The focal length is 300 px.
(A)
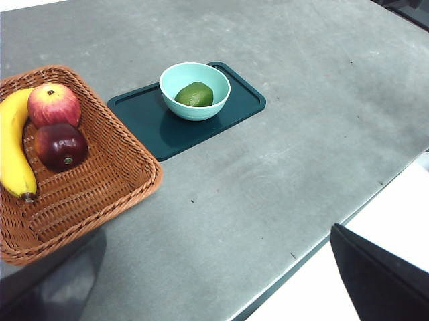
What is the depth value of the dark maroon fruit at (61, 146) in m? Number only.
0.400
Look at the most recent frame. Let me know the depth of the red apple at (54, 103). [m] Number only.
0.425
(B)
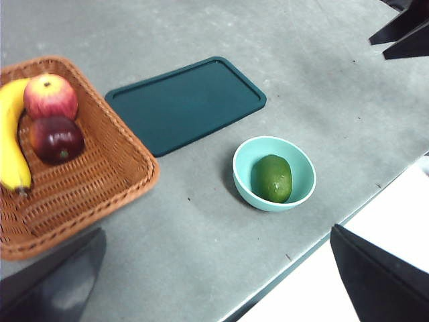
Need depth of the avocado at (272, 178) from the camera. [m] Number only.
0.436
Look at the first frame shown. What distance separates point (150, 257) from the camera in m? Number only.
0.384
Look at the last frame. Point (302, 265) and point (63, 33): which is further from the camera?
point (63, 33)
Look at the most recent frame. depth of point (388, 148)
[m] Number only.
0.571
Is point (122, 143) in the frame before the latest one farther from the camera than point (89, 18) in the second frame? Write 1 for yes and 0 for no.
0
